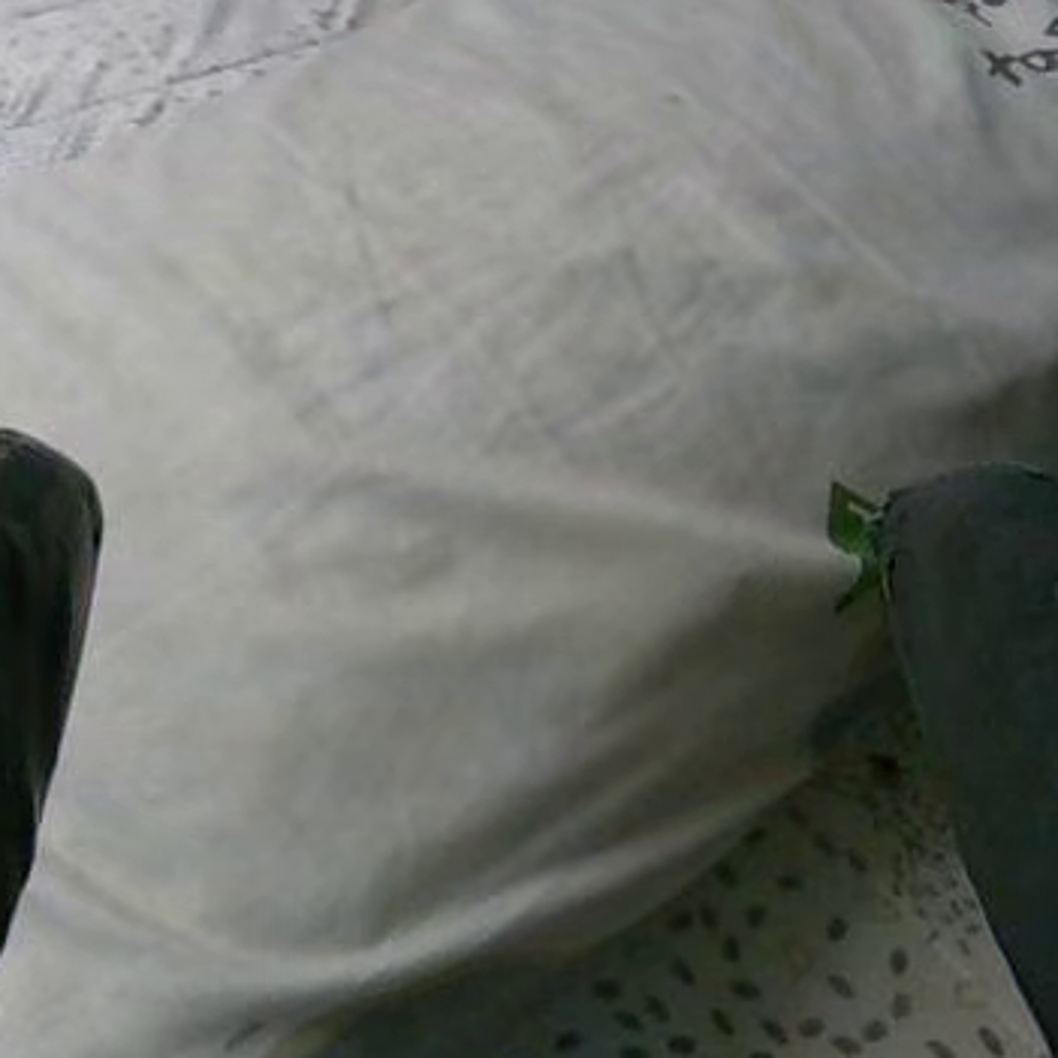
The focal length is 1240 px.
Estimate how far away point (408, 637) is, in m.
0.296
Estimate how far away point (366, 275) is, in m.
0.350
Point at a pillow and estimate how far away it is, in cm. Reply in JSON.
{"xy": [462, 363], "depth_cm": 33.2}
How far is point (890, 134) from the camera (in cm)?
40.4
